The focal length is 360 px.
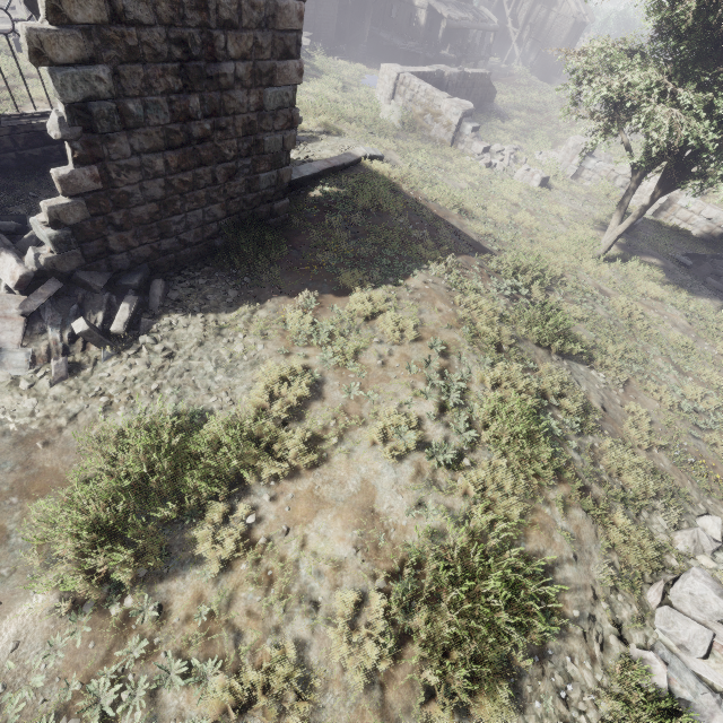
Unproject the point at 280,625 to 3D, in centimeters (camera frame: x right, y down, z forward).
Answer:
(-87, 285, 390)

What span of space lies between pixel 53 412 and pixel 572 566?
292 inches

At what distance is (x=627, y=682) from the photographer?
12.8ft

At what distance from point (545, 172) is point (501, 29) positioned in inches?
1676

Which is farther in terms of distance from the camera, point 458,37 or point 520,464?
point 458,37

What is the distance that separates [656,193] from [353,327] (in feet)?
36.9

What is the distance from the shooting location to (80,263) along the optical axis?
632cm

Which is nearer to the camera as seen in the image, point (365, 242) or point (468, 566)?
point (468, 566)

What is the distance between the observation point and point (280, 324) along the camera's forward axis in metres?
7.19

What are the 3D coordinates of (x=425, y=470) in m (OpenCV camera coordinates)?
(0.90, 1.54, 5.11)

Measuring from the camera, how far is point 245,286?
8.09 meters

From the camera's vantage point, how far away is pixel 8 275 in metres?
5.76

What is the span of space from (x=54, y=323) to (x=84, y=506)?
325cm

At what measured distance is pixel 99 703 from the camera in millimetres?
3473

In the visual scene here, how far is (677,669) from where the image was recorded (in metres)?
4.05

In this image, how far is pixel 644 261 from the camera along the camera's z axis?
534 inches

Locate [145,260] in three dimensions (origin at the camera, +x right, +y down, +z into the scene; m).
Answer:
(-4.39, -2.05, 7.33)

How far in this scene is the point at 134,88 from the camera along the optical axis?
535cm

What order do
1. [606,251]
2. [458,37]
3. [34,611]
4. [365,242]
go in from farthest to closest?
[458,37], [606,251], [365,242], [34,611]

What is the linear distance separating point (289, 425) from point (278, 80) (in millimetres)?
6584

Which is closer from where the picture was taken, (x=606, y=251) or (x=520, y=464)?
(x=520, y=464)

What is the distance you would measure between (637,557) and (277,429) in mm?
5299

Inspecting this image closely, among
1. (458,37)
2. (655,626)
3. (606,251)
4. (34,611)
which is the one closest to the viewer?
(34,611)
